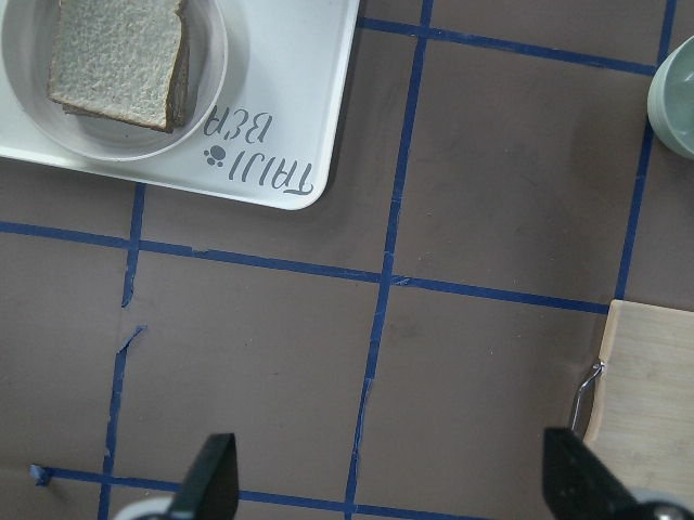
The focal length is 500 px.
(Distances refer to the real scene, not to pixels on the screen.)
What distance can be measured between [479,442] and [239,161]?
36.8 cm

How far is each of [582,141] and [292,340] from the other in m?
0.343

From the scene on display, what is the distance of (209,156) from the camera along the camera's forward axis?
477 millimetres

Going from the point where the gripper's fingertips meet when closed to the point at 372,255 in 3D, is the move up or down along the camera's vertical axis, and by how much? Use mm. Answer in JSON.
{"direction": "up", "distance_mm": 62}

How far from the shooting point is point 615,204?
1.627 ft

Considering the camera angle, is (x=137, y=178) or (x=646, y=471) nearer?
(x=137, y=178)

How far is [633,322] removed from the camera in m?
0.494

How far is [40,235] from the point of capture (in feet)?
1.562

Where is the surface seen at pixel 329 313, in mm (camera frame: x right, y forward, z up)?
(-20, 495, -53)

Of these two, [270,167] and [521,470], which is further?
[521,470]

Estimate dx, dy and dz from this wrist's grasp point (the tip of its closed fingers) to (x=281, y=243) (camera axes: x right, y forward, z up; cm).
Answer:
(-7.7, 32.7, 7.4)

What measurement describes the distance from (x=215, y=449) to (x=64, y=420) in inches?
17.43

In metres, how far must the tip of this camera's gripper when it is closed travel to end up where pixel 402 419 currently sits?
0.365

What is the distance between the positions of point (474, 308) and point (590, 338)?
0.402 ft

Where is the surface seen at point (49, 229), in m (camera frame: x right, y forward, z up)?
(-0.284, 0.476, 0.029)

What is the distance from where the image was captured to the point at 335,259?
49.0cm

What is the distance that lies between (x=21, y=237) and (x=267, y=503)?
35.2cm

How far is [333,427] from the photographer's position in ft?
1.657

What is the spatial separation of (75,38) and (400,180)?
1.014 ft

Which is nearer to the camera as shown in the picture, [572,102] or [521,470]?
[572,102]

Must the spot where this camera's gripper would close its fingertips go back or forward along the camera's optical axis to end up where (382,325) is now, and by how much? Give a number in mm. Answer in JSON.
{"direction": "forward", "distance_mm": 338}

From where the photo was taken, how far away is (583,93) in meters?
0.485

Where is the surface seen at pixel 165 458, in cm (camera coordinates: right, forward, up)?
(-18.2, 49.7, -19.6)

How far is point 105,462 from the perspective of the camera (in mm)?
495

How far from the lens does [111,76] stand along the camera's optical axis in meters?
0.433
